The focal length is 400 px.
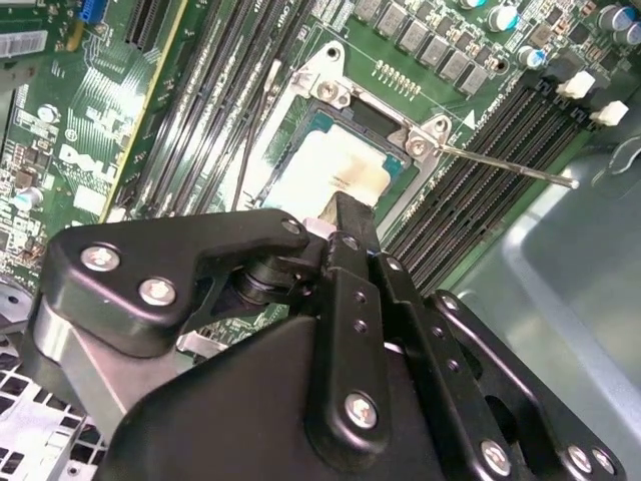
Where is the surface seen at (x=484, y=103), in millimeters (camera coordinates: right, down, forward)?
(72, -59, 172)

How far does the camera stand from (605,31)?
0.158 metres

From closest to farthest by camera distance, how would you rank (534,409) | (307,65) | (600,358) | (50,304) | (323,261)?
(50,304) → (534,409) → (323,261) → (600,358) → (307,65)

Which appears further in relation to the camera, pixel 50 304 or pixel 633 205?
pixel 633 205

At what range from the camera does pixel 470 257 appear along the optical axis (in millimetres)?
209

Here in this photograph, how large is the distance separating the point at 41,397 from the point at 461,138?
284 mm

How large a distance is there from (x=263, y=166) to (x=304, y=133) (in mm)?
26

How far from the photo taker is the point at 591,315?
0.485 feet

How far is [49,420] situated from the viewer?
236 mm

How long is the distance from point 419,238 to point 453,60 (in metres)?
0.085

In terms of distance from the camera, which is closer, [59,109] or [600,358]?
[600,358]

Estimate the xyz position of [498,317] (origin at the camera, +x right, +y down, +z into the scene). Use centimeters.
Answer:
(8.4, 3.7, 18.4)

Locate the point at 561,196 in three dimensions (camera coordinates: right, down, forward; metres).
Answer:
(0.116, -0.020, 0.188)

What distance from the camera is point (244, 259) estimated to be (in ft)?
0.324

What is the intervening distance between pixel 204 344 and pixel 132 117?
105mm

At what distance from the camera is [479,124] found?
176 millimetres

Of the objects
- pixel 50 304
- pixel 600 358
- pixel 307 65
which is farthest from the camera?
pixel 307 65

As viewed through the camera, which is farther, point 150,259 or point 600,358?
point 600,358

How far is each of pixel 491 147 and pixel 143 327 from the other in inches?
6.50

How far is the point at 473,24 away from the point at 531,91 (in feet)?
0.122

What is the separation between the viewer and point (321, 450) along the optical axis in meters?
0.059

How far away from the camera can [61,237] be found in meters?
0.067

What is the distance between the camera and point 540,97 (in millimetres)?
167
